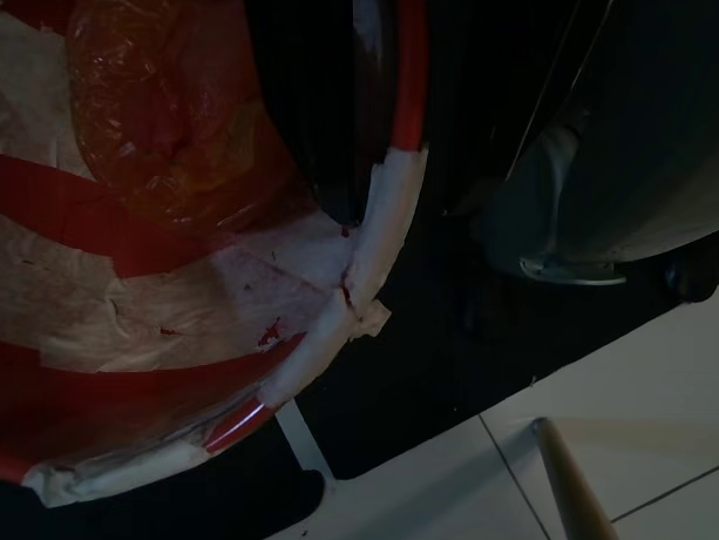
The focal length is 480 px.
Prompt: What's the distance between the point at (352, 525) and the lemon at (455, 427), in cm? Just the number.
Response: Not visible.

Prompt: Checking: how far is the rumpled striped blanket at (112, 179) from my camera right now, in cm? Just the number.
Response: Not in this picture.

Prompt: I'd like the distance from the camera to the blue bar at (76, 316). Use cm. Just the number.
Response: No blue bar in view.

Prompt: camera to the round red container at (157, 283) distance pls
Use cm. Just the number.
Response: 15.4

